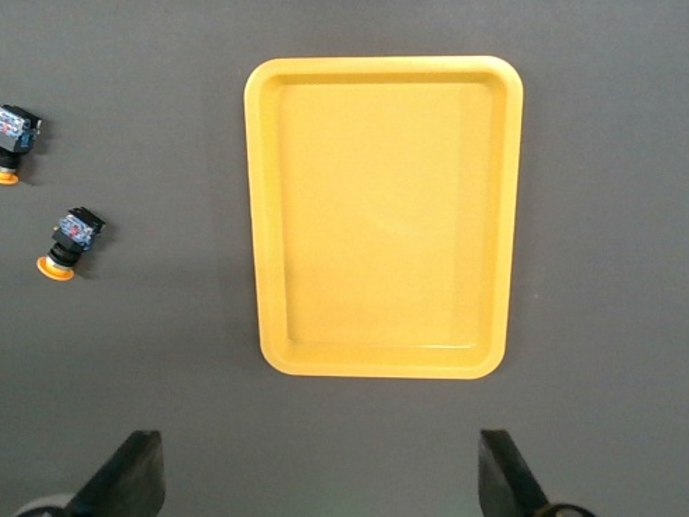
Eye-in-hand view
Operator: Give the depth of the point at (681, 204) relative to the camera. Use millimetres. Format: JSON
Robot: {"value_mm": 547}
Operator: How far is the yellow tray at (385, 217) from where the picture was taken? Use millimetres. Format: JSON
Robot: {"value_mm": 573}
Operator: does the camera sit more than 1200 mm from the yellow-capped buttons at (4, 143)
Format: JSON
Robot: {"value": false}
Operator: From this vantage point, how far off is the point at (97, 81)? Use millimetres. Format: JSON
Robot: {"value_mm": 561}
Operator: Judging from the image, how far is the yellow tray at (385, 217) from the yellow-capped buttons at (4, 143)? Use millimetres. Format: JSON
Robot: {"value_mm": 405}
